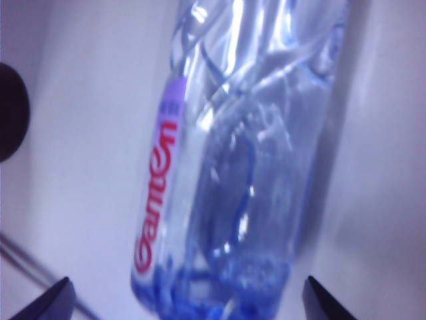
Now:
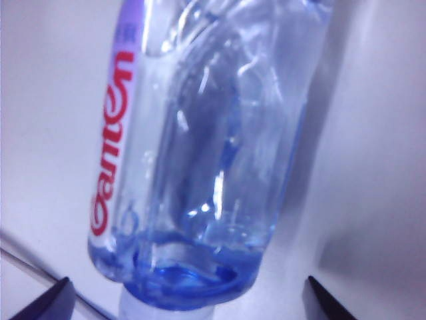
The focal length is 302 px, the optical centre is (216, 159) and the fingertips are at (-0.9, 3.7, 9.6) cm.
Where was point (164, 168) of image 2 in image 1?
[199, 215]
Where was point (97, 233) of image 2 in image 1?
[141, 271]
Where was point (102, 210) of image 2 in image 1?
[146, 251]
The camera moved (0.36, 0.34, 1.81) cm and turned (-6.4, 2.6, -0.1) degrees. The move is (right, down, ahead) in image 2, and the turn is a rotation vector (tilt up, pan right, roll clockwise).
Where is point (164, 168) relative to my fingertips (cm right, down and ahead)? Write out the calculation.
In image 1: (199, 215)
Lens distortion: small
With the camera's turn undone = (199, 215) rotated by (6.4, -2.6, 0.1) degrees = (185, 181)
Shift in x = 185 − 164 = 21 px
Pixels from centre = 185 − 216 = -31 px
Depth = (focal length × move right − pixels from centre × move ahead) ÷ shift = (302 × 0.36 − (-31) × 1.81) ÷ 21 = (108.72 − (-56.11)) ÷ 21 = 164.83 ÷ 21 = 7.8 cm
Right of the camera = (x − centre x) × depth ÷ focal length = (164 − 216) × 7.8 ÷ 302 = -1.3 cm
Down from the camera = (y − centre y) × depth ÷ focal length = (168 − 159) × 7.8 ÷ 302 = 0.2 cm
Offset = (right, down, depth) − fingertips = (-1.3, 0.2, 7.8) − (-0.9, 3.7, 9.6) = (-0.4, -3.5, -1.8) cm
Between the fingers? no
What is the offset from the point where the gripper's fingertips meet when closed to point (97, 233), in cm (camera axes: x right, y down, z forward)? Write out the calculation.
In image 1: (141, 271)
Lens distortion: small
With the camera's turn undone = (141, 271) rotated by (6.4, -2.6, 0.1) degrees = (129, 235)
Shift in x = 129 − 97 = 32 px
Pixels from centre = 129 − 216 = -87 px
Depth = (focal length × move right − pixels from centre × move ahead) ÷ shift = (302 × 0.36 − (-87) × 1.81) ÷ 32 = (108.72 − (-157.47)) ÷ 32 = 266.19 ÷ 32 = 8.3 cm
Right of the camera = (x − centre x) × depth ÷ focal length = (97 − 216) × 8.3 ÷ 302 = -3.3 cm
Down from the camera = (y − centre y) × depth ÷ focal length = (233 − 159) × 8.3 ÷ 302 = 2.0 cm
Offset = (right, down, depth) − fingertips = (-3.3, 2.0, 8.3) − (-0.9, 3.7, 9.6) = (-2.4, -1.7, -1.3) cm
Between the fingers? no
